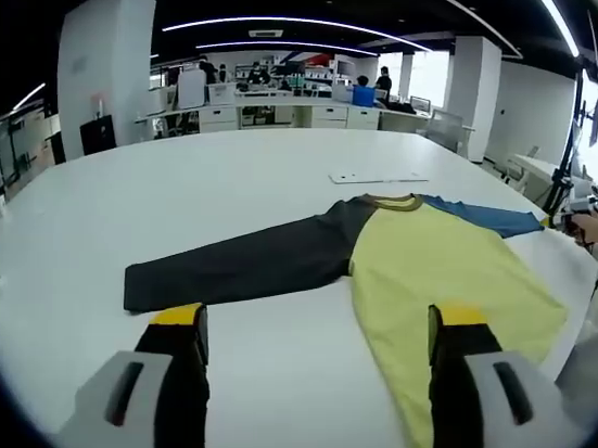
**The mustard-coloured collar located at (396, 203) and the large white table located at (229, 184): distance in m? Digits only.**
0.36

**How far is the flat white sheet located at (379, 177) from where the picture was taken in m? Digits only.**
0.56

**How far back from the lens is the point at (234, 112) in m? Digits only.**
2.00

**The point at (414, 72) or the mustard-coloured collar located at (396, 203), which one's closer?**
mustard-coloured collar located at (396, 203)

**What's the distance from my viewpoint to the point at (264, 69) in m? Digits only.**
4.91

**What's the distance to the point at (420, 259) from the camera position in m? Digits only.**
0.30

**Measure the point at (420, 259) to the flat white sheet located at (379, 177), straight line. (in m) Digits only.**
0.31

